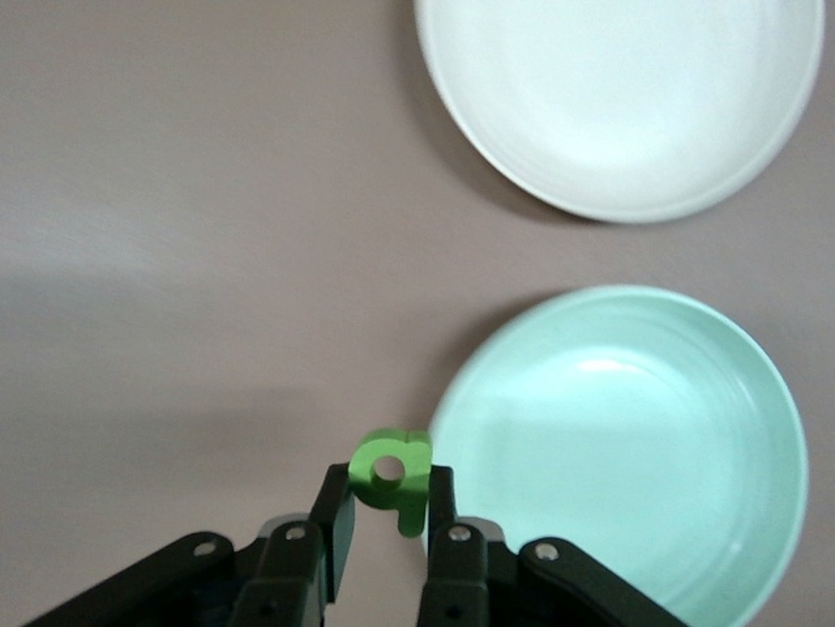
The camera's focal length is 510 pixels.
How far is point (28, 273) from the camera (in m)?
0.242
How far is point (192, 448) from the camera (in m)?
0.254
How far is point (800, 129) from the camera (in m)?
0.277
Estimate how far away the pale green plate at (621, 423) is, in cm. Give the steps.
Real size: about 19.7 cm
Edges: (464, 365), (803, 509)
Size in pixels = sqrt((803 - 464)^2 + (509 - 365)^2) = 368 px
Depth = focal length * real size / size in pixels = 510 * 19.7 / 368 = 27.3 cm
